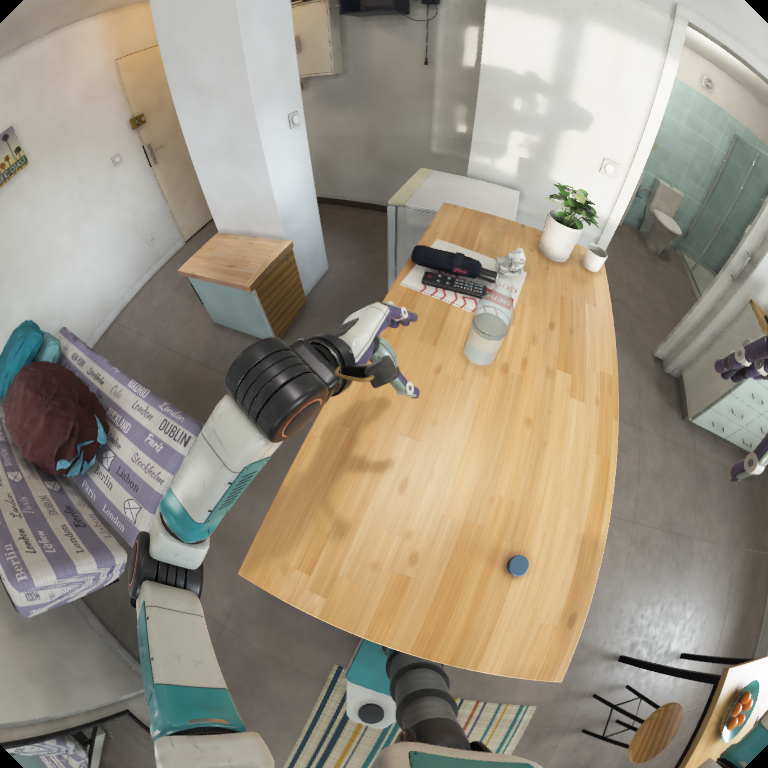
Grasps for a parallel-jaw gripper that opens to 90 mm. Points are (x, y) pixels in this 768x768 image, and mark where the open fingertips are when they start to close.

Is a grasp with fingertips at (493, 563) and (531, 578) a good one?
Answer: Yes

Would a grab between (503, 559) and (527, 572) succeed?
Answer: Yes

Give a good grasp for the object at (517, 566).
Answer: [[513, 581], [517, 549]]

